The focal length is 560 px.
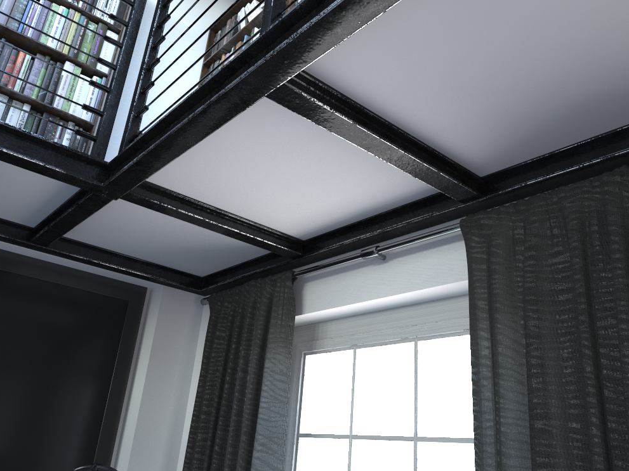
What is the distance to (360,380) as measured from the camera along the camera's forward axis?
2.24 m

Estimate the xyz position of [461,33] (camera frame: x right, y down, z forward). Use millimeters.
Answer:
(318, -437, 1195)

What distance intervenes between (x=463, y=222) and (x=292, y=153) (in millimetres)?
579

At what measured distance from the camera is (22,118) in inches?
96.1

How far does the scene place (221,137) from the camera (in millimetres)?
1680

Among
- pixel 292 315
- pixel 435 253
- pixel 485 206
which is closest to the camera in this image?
pixel 485 206

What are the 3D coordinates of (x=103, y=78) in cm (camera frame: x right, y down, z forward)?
(-103, -77, 272)

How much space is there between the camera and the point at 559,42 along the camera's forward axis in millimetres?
1200

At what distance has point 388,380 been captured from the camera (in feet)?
6.99

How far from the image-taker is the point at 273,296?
2.46 metres

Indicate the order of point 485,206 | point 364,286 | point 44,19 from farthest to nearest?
point 44,19 → point 364,286 → point 485,206

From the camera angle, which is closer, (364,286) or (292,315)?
(364,286)

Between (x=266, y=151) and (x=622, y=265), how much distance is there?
3.36 ft

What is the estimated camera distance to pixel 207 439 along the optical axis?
244 cm

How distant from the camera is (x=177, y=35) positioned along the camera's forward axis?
3.42m

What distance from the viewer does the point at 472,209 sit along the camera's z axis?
6.00ft

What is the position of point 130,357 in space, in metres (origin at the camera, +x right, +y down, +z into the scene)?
(-0.94, 0.62, 2.90)

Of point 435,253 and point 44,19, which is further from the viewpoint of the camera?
point 44,19

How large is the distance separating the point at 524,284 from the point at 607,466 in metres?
0.46

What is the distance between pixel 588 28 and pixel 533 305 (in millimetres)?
692

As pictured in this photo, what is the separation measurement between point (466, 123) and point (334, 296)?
1.01 metres

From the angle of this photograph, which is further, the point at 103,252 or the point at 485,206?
the point at 103,252

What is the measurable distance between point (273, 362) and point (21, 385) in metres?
1.19
